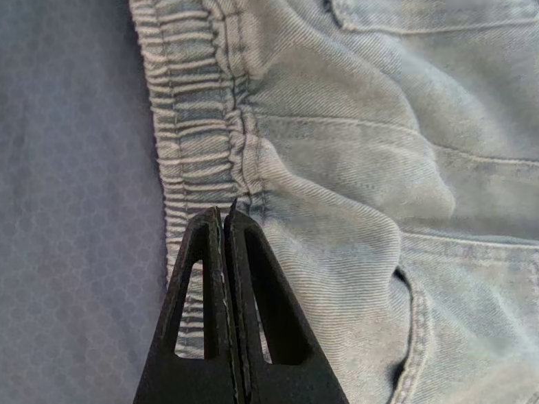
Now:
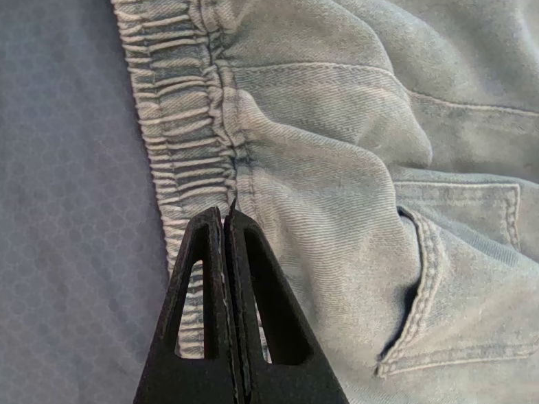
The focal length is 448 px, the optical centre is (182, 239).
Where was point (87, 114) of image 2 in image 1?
[113, 167]
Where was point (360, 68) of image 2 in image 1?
[384, 126]
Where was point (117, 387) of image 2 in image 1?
out of view
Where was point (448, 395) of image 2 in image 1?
out of view
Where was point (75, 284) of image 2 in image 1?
[95, 335]
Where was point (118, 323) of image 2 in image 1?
[135, 375]
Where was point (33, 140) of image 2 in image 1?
[59, 192]
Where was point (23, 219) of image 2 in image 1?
[46, 270]
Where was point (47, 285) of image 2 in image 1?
[66, 336]
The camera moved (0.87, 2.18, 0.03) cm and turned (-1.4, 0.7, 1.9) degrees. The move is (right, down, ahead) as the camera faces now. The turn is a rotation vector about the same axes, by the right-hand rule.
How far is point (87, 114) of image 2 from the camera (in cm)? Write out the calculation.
Same point in image 1: (113, 167)
Lens distortion: small
With the camera's turn undone = (113, 167) rotated by (1.4, -0.7, -1.9) degrees = (105, 158)
Disparity in y = 158 − 114 = 44 px
Pixels from centre = 158 − 239 = -81 px
Depth = (focal length × move down − pixels from centre × move ahead) / disparity = (448 × 2.18 − (-81) × 0.03) / 44 = (976.64 − (-2.43)) / 44 = 979.07 / 44 = 22.3 cm
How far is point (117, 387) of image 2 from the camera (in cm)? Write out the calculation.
Same point in image 1: out of view, so can't triangulate
Depth ≈ 23.9 cm
